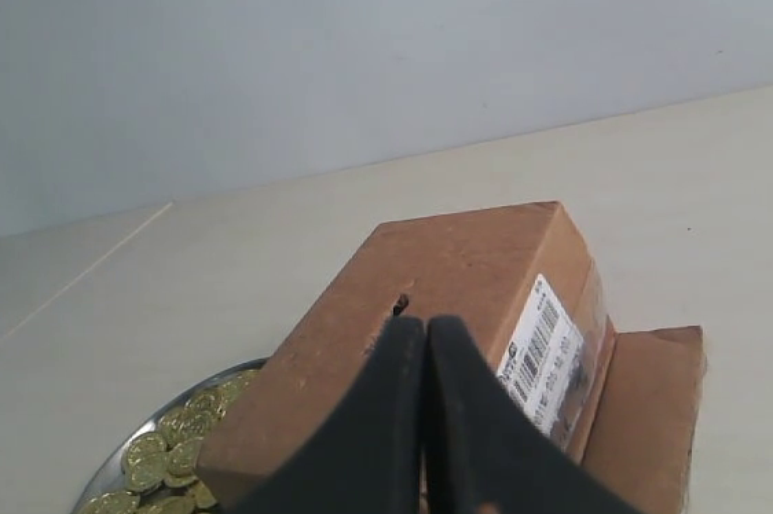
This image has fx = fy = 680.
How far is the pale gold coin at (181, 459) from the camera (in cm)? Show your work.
Real size ≈ 2.5 cm
Edges: (177, 474), (188, 439)
Size in pixels = √((188 - 177)² + (474 - 439)²) = 37 px
Distance from the camera = focal length × real size / size in pixels = 680 × 2.5 / 37 = 45.9 cm
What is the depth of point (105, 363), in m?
0.688
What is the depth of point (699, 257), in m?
0.468
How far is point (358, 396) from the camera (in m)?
0.088
